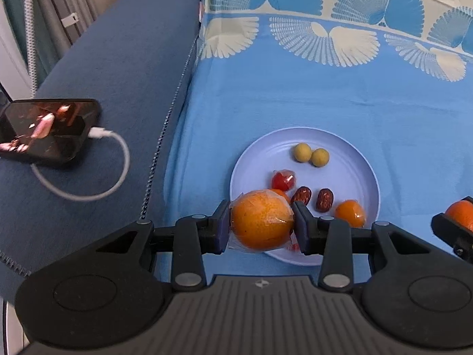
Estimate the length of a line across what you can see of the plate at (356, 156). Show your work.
Real size ≈ 19.6 cm
Opposite edges: (239, 157), (378, 184)
Apparent size = √((378 - 239)² + (184 - 157)²) = 142 px
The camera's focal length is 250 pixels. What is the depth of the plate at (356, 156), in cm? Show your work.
Distance from the camera = focal length · real size / apparent size = 250 · 19.6 / 142 = 34.5 cm
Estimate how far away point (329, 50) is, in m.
0.530
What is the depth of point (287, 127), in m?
0.371
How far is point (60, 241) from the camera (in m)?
0.151
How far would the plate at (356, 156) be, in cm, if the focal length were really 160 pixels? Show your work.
Distance from the camera = focal length · real size / apparent size = 160 · 19.6 / 142 = 22.1 cm
